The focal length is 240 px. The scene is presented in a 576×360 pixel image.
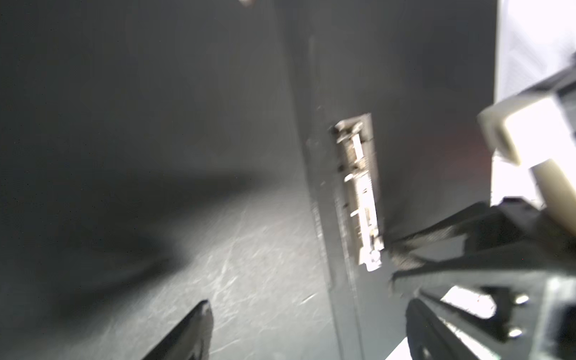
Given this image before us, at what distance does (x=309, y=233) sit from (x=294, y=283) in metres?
0.030

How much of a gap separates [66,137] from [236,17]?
0.082 meters

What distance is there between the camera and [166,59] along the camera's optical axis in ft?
0.339

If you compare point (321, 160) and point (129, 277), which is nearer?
point (129, 277)

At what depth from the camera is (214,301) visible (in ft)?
0.418

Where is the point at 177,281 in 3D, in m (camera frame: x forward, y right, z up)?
(0.118, -0.051, -0.044)

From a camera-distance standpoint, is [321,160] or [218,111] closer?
[218,111]

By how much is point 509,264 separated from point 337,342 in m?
0.122

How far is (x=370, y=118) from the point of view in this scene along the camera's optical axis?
6.43 inches

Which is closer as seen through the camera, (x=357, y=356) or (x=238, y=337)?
(x=238, y=337)

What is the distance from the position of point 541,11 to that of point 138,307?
52.0 centimetres

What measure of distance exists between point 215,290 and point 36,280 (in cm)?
6.5

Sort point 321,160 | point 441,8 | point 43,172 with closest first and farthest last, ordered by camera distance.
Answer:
point 43,172 → point 321,160 → point 441,8

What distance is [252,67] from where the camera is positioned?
0.396 feet

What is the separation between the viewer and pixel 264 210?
134 mm

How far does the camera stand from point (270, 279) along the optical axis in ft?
0.464

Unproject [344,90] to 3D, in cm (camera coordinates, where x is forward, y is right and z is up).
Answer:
(14.9, 3.7, 5.3)

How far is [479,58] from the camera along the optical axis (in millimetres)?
226

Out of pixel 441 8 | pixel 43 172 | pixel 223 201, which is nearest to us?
pixel 43 172

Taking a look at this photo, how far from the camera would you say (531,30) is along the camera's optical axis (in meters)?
0.282

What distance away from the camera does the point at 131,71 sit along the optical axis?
99 mm

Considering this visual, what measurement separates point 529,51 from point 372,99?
309mm

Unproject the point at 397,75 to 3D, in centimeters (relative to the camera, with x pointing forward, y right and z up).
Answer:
(17.1, 8.2, 7.2)
